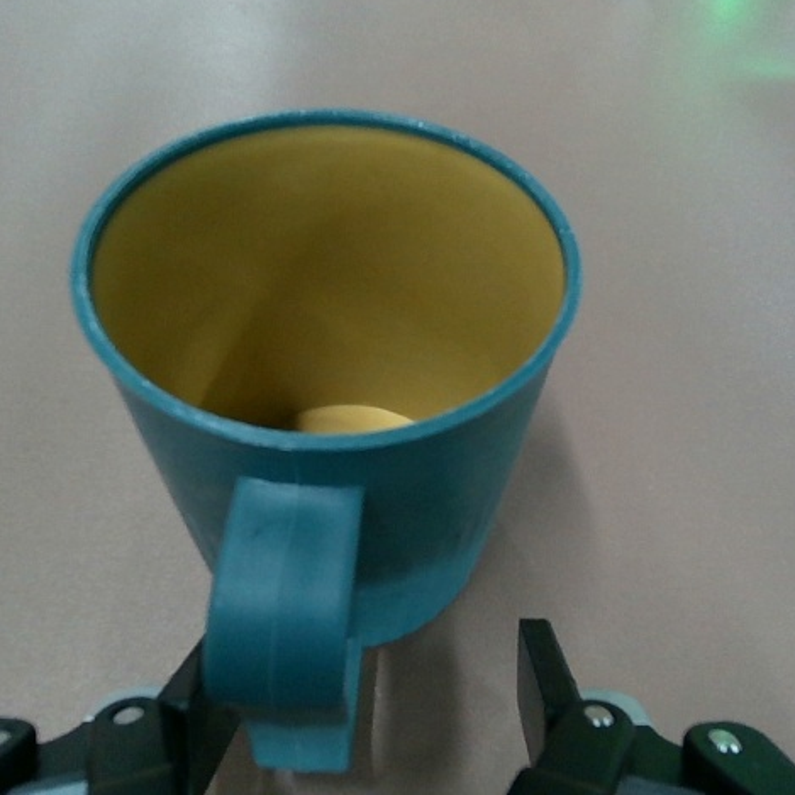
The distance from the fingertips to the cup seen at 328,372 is 7.4 cm.
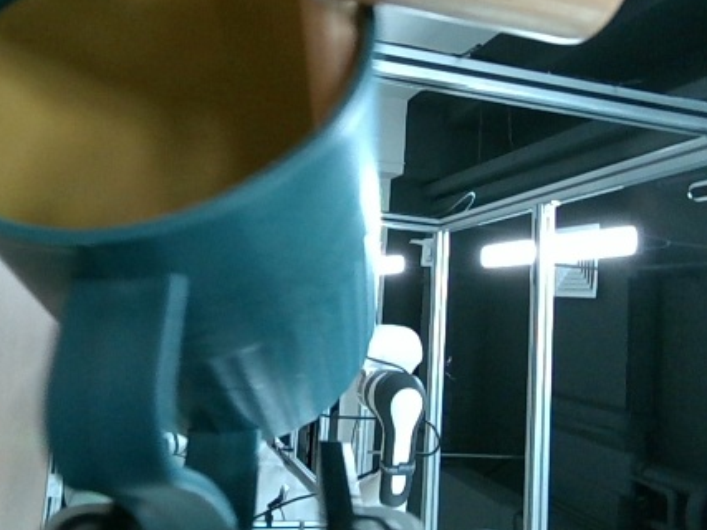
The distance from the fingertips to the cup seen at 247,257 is 9.9 cm.
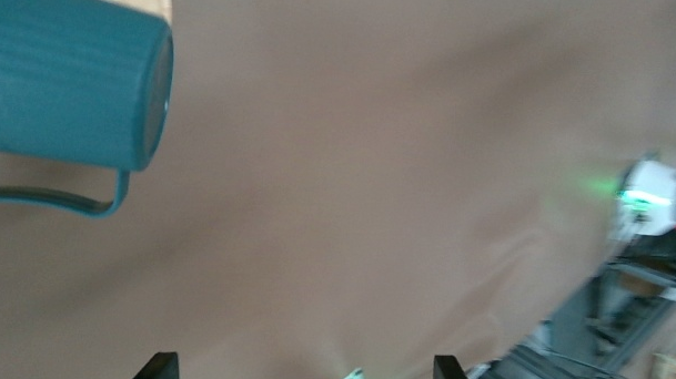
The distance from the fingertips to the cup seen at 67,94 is 16.2 cm.
